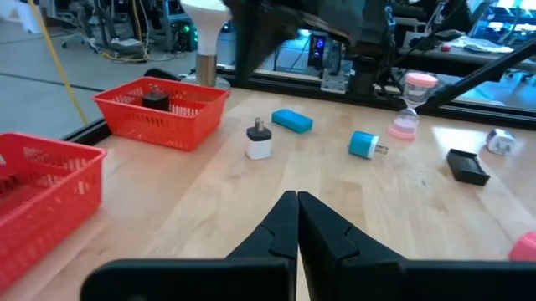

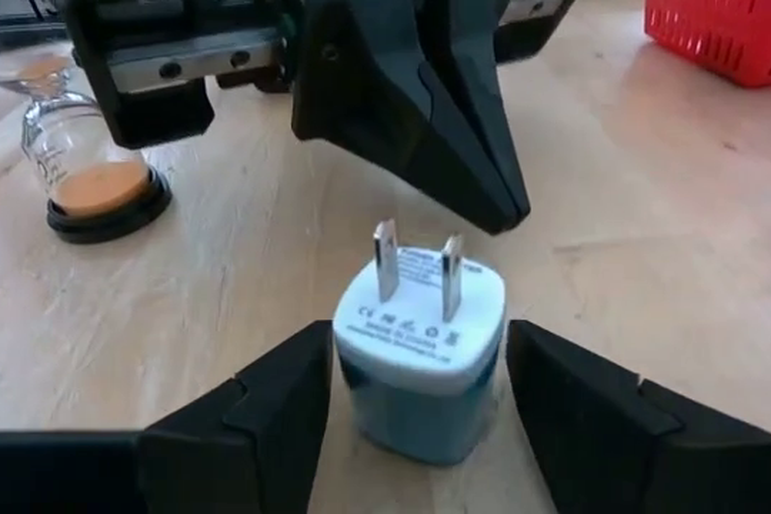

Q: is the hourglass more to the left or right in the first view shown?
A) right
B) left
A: A
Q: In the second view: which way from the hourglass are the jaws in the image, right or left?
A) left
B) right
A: B
